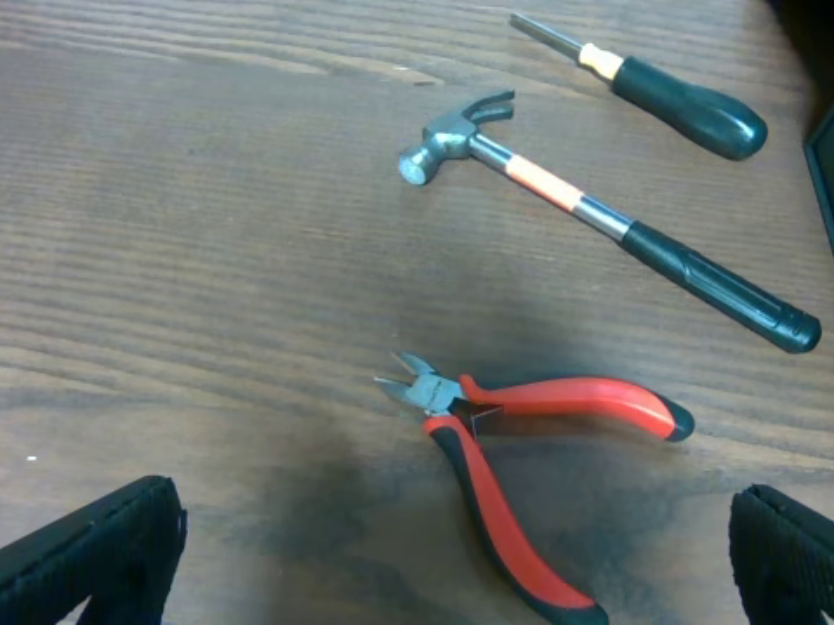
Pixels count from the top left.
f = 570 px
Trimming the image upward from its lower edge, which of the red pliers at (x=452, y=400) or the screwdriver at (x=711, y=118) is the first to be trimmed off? the red pliers
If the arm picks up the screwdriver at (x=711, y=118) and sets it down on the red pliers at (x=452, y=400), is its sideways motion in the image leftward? yes
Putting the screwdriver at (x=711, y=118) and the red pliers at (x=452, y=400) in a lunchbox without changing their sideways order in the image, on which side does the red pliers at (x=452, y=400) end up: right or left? left
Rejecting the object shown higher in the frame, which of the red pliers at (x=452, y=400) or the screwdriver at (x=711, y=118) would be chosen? the red pliers
